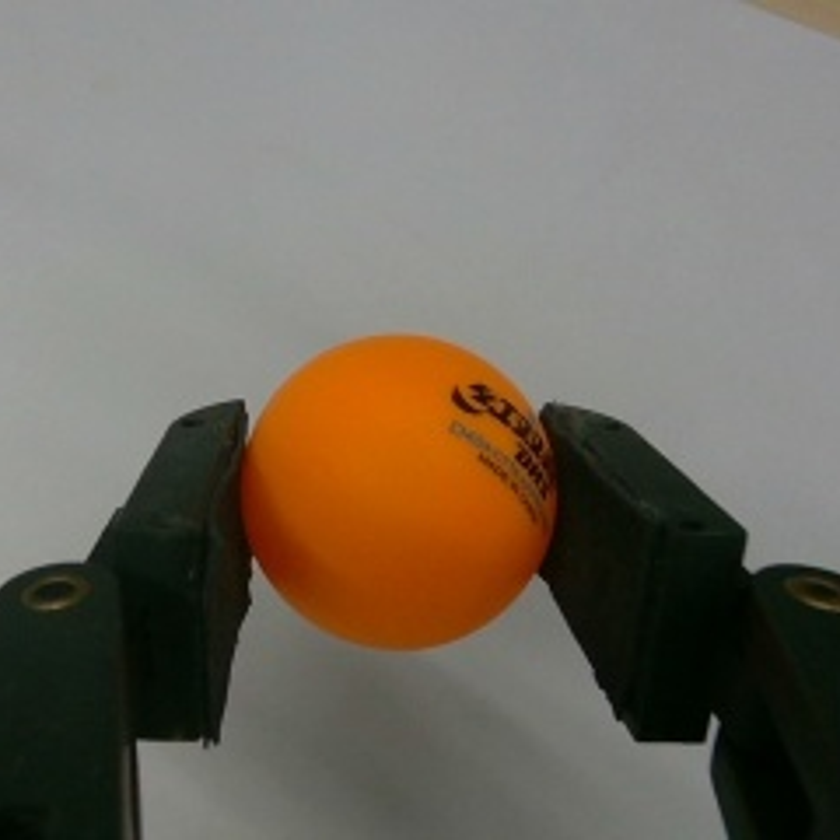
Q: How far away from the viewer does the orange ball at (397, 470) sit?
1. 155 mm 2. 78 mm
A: 2
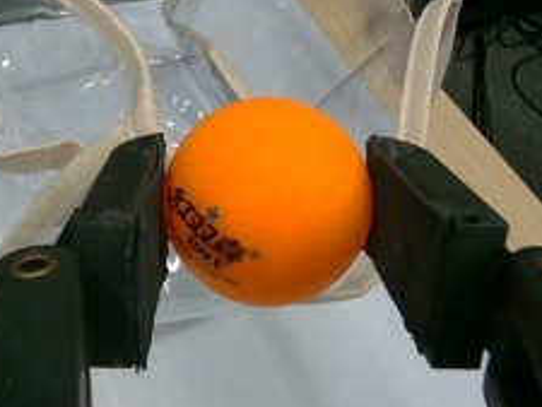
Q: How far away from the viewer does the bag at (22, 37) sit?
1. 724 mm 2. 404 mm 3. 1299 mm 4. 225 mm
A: 2
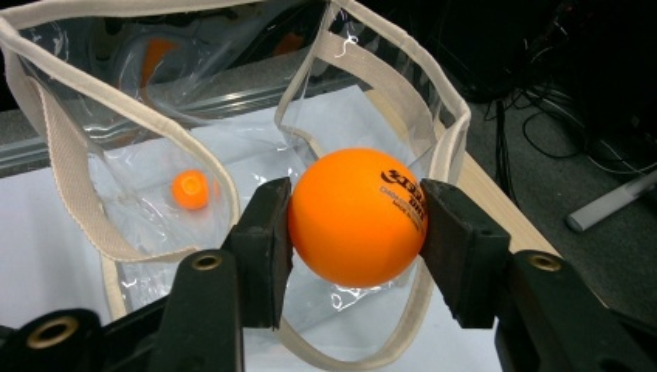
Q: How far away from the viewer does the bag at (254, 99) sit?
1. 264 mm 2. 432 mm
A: 2
